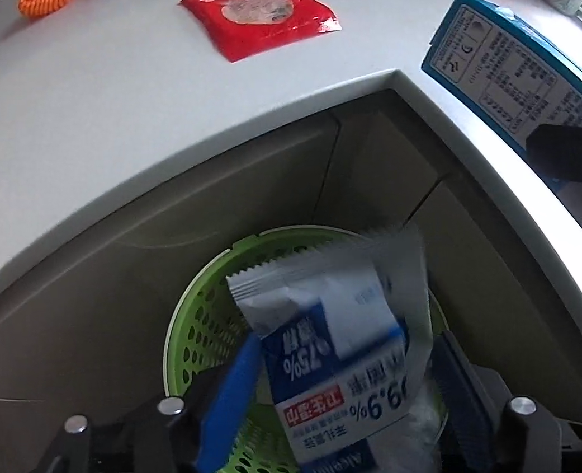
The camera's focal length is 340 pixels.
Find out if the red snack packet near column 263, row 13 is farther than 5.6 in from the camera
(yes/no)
Yes.
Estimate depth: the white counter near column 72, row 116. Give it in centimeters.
18.3 cm.
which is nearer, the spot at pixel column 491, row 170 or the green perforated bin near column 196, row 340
The spot at pixel column 491, row 170.
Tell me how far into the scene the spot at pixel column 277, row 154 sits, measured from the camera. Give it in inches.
9.7 in.
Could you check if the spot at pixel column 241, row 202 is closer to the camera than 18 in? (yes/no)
Yes.
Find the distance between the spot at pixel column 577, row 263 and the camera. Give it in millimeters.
162 mm.
